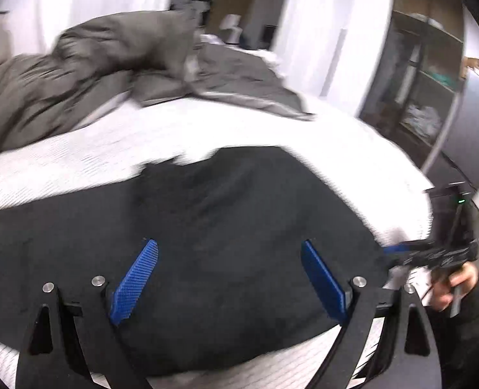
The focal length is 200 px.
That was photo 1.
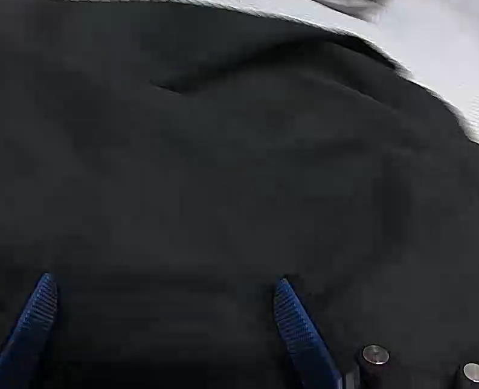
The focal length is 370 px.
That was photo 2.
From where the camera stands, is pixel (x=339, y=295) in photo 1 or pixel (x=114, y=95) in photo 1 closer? Pixel (x=339, y=295) in photo 1
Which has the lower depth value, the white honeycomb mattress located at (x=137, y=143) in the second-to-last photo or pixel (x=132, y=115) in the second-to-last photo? The white honeycomb mattress located at (x=137, y=143) in the second-to-last photo
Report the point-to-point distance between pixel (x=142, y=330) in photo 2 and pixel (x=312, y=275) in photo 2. 2.5 inches
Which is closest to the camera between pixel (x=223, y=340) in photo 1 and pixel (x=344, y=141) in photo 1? Pixel (x=223, y=340) in photo 1
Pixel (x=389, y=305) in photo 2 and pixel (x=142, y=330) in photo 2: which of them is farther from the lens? Pixel (x=389, y=305) in photo 2
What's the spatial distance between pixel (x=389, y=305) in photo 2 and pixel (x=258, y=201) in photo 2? 2.6 inches
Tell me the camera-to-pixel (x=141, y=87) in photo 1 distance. 18.7 inches
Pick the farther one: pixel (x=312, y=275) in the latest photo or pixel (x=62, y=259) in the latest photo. Pixel (x=312, y=275) in the latest photo
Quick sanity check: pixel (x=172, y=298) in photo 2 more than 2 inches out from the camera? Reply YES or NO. YES
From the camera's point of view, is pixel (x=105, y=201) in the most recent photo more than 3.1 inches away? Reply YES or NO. YES
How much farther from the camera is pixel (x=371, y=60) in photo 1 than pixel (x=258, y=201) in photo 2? 45.4 inches
